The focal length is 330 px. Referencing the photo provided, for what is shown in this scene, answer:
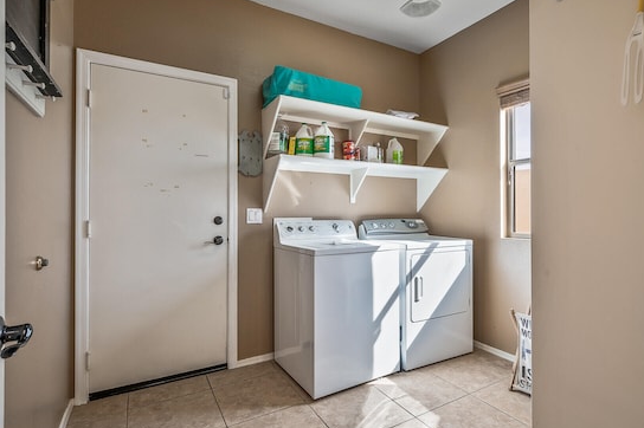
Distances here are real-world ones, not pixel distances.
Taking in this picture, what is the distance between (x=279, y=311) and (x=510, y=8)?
9.39 ft

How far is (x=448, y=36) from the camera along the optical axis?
296cm

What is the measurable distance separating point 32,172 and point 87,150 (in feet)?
2.52

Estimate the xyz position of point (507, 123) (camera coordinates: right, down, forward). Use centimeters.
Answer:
(146, -71, 254)

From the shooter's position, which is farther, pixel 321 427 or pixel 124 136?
pixel 124 136

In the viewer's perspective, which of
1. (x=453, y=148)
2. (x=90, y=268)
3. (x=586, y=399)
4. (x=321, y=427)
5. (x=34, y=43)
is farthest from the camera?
(x=453, y=148)

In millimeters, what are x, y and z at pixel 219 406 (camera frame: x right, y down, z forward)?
(-599, 1137, 1948)

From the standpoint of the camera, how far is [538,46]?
3.00 ft

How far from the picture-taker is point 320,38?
9.22 feet

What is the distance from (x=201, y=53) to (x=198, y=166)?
0.80 metres

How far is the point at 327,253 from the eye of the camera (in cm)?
201

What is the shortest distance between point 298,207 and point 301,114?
730 mm

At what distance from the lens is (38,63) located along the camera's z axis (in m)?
1.16

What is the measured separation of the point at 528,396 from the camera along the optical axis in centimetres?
195

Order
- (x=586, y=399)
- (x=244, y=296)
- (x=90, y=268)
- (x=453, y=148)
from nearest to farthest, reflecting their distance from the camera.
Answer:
(x=586, y=399), (x=90, y=268), (x=244, y=296), (x=453, y=148)

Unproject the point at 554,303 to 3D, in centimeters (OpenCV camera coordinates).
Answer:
(63, 24, 85)

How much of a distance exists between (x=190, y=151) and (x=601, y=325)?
2.33m

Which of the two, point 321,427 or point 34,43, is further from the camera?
point 321,427

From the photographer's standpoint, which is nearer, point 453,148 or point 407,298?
point 407,298

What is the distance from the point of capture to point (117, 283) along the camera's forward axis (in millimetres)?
2118

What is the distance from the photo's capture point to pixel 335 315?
2037 millimetres

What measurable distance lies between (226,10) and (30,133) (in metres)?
1.69

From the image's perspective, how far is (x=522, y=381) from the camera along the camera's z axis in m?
1.99
